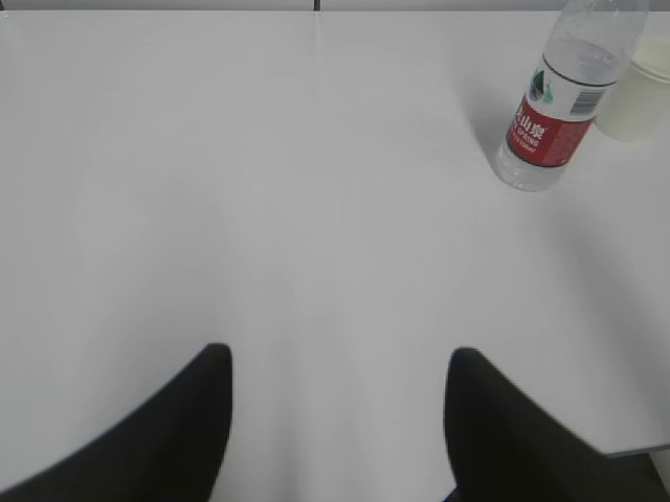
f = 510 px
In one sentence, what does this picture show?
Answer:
A gripper's two dark fingers reach over a mostly empty white tabletop, with a clear plastic bottle with a red and white label and a pale cup-like container near the top right corner.
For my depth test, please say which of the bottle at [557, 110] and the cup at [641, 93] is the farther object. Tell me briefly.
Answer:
Probably the cup.
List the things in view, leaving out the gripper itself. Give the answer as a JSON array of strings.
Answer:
["white tabletop", "clear plastic bottle with a red and white label", "pale cup-like container"]
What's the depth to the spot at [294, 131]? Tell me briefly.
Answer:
Looks like 51.7 centimeters.
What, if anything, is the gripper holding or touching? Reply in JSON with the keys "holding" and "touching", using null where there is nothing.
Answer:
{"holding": null, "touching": null}
